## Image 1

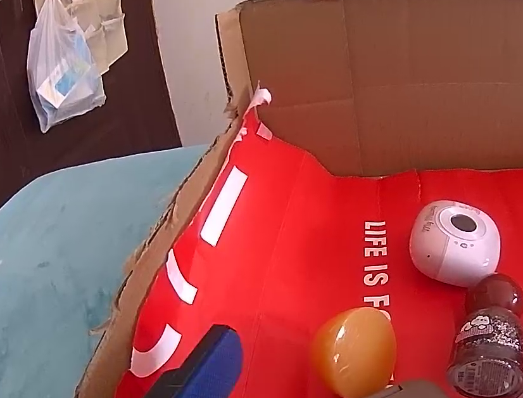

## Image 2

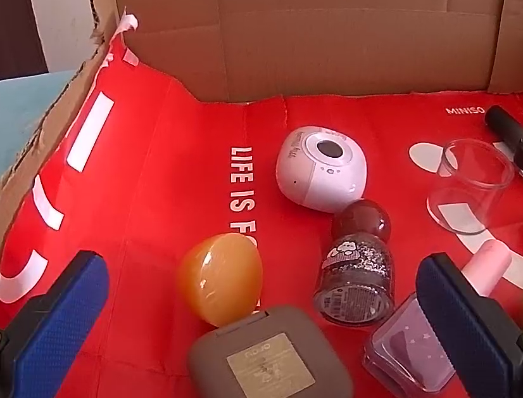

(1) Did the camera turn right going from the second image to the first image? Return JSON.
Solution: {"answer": "no"}
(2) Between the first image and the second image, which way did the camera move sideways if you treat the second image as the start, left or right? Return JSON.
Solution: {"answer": "left"}
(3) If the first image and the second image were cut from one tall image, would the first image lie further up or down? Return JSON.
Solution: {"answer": "up"}
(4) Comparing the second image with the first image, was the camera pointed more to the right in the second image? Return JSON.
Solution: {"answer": "yes"}
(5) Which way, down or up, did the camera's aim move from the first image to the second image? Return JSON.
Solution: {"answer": "down"}
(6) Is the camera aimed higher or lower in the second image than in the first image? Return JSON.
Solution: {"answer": "lower"}
